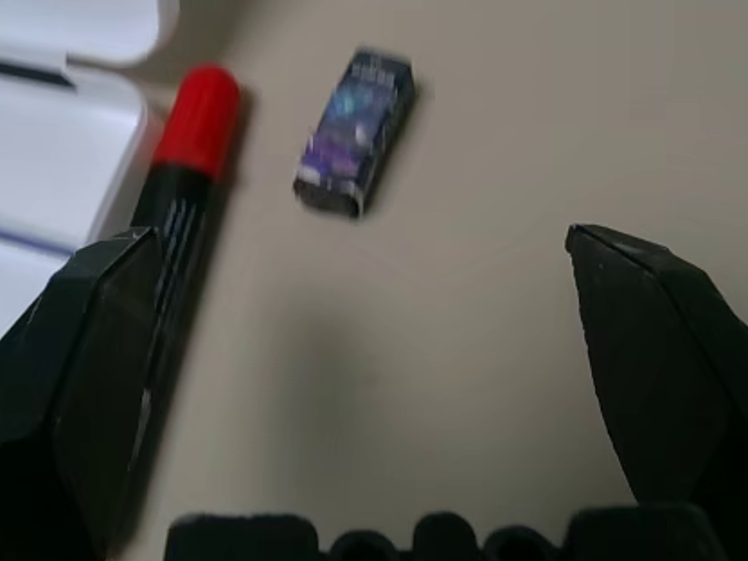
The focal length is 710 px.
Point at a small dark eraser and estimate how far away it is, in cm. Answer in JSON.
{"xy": [374, 96], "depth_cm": 18.1}
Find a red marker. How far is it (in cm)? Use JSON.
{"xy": [182, 186], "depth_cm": 18.0}
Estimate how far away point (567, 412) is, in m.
0.157
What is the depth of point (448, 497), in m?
0.153
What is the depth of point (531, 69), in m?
0.195
